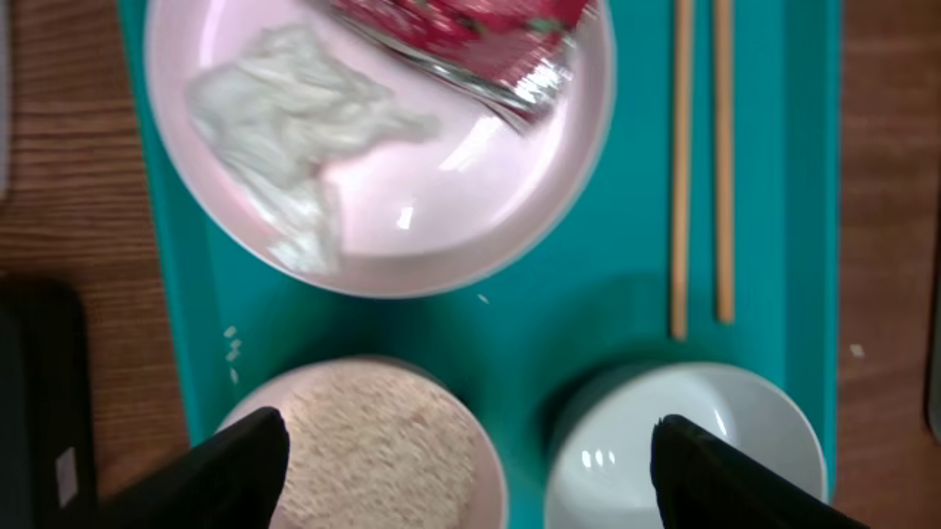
* **the pink bowl at column 452, row 200 distance from fingertips:** 0.136 m
* **the white bowl at column 603, row 494 side-to-side offset from the fingertips:** right 0.067 m
* **forward end effector travel left to the white bowl at column 603, row 494:** 0.093 m
